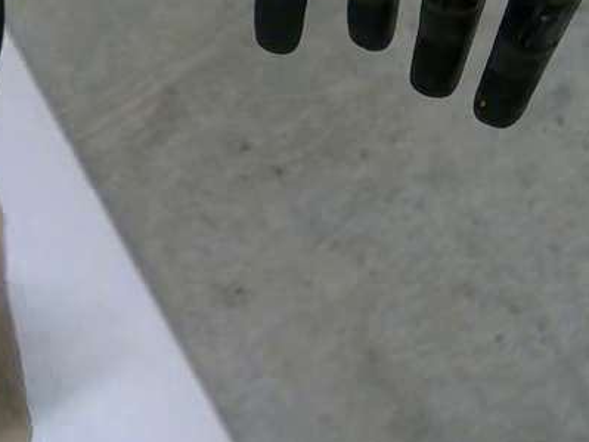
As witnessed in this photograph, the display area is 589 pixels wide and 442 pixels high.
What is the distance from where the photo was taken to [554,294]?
19.46 inches

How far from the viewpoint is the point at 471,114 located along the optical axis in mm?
504

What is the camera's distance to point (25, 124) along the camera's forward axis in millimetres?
509

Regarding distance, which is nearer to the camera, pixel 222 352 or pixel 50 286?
pixel 50 286

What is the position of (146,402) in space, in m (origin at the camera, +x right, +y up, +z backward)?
(-0.117, -0.144, -0.447)

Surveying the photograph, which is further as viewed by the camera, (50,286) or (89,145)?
(89,145)

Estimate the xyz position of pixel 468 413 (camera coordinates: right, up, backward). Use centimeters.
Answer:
(15.2, -16.8, -50.8)

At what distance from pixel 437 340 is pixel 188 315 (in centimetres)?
23.2

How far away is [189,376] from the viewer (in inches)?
21.18

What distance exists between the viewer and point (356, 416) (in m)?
0.527

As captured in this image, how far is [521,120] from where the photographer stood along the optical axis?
497 mm

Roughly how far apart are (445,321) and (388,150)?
157 mm

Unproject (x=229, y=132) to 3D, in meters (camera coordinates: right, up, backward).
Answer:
(-0.061, 0.082, -0.543)

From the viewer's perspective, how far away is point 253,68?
1.764 feet

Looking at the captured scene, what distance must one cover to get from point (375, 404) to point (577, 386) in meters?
0.169

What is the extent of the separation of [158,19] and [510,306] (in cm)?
41.0

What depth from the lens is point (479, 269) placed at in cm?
50.5

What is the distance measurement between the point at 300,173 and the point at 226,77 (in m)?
0.113

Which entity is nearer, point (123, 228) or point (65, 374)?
point (65, 374)

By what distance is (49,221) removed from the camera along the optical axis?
45.8 cm
